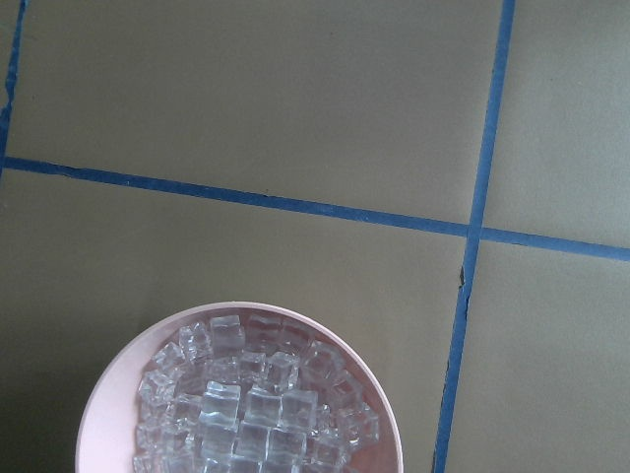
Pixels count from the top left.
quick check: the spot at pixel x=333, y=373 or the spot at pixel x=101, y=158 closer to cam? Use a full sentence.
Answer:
Between the spot at pixel x=333, y=373 and the spot at pixel x=101, y=158, the one that comes first in depth is the spot at pixel x=333, y=373.
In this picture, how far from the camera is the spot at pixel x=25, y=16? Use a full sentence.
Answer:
The range from the camera to the spot at pixel x=25, y=16 is 38.8 centimetres.
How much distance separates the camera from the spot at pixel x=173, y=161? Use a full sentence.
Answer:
Judging by eye, the spot at pixel x=173, y=161 is 38.1 centimetres from the camera.
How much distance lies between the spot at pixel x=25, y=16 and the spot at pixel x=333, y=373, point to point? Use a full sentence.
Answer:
Measured point to point, the spot at pixel x=25, y=16 and the spot at pixel x=333, y=373 are 39.3 centimetres apart.
